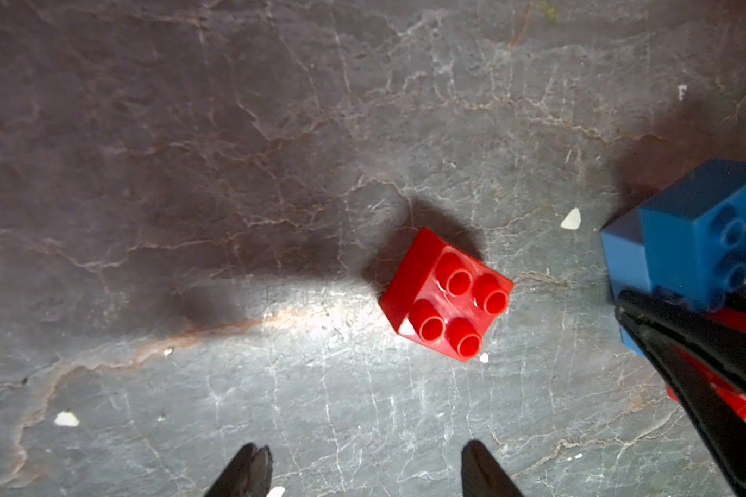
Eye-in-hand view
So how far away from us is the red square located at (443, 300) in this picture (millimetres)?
118 millimetres.
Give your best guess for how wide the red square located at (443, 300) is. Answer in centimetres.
3.5 centimetres.
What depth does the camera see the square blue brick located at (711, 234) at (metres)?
0.116 metres.
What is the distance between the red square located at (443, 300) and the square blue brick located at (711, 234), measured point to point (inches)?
3.4 inches.
